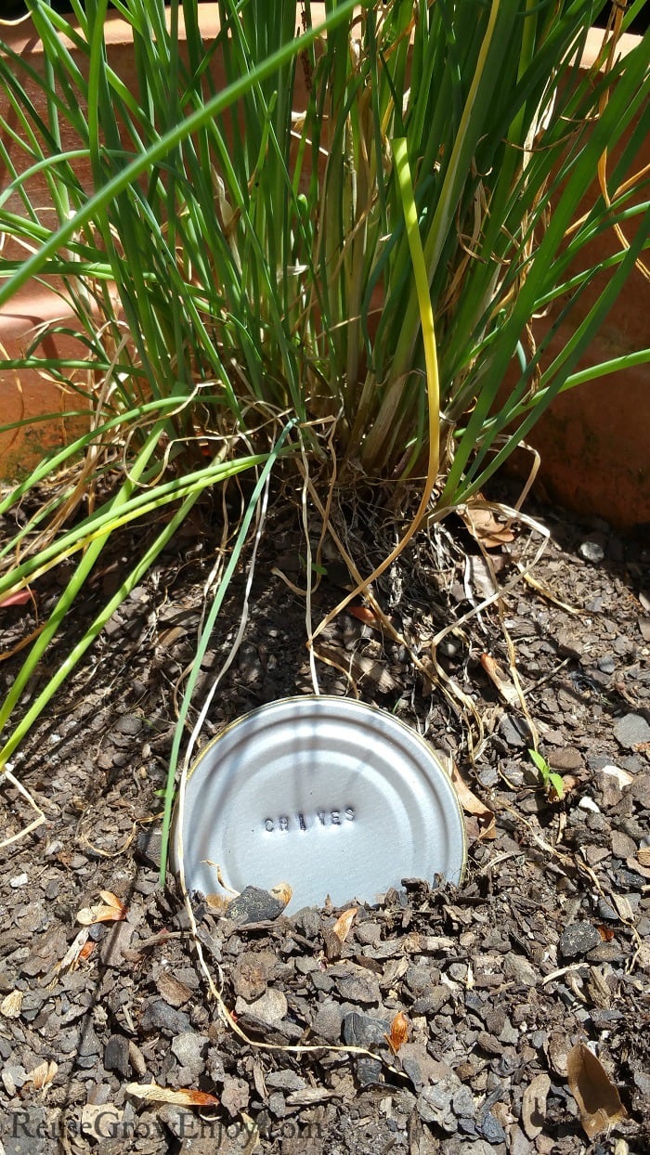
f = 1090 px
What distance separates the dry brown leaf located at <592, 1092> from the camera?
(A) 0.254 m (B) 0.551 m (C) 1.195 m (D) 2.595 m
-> A
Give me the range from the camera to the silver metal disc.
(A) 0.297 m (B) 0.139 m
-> A
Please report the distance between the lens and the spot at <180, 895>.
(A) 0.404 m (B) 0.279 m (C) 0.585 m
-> B
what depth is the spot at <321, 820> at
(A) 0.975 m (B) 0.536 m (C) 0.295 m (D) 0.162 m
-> C
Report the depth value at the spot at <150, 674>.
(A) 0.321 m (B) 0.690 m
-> A
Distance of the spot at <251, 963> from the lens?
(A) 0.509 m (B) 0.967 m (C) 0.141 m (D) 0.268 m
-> D
